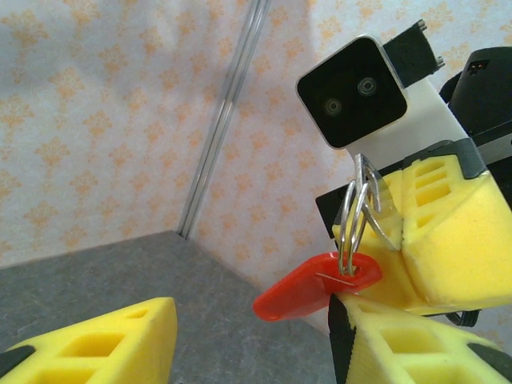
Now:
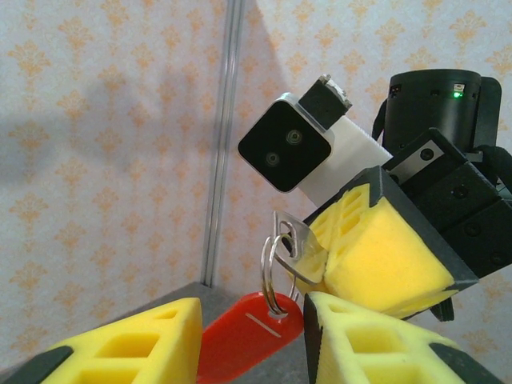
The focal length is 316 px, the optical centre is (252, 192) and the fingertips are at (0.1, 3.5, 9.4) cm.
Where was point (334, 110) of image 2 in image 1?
[422, 65]
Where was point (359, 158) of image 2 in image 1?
[426, 131]
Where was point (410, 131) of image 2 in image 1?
[483, 115]
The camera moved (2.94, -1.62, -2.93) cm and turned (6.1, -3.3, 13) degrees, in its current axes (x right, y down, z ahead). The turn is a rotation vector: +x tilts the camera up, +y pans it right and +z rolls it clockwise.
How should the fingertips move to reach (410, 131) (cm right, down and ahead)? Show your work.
Match in image 1: (483, 115)
Lens distortion: small
Corrected for the turn = (483, 115) rotated by (-6.1, 3.3, -13) degrees = (484, 95)
Parallax in x = 484 − 410 = 74 px
Pixels from centre = 484 − 252 = 232 px
Depth = (focal length × move right − pixels from centre × move ahead) ÷ parallax = (316 × 2.94 − 232 × (-2.93)) ÷ 74 = (929.04 − (-679.76)) ÷ 74 = 1608.8 ÷ 74 = 21.7 cm
Right of the camera = (x − centre x) × depth ÷ focal length = (410 − 252) × 21.7 ÷ 316 = 10.8 cm
Down from the camera = (y − centre y) × depth ÷ focal length = (131 − 192) × 21.7 ÷ 316 = -4.2 cm
From the fingertips = (right, down, depth) − fingertips = (10.8, -4.2, 21.7) − (0.1, 3.5, 9.4) = (10.7, -7.7, 12.3) cm
If I closed now, would that point be between the fingertips? no
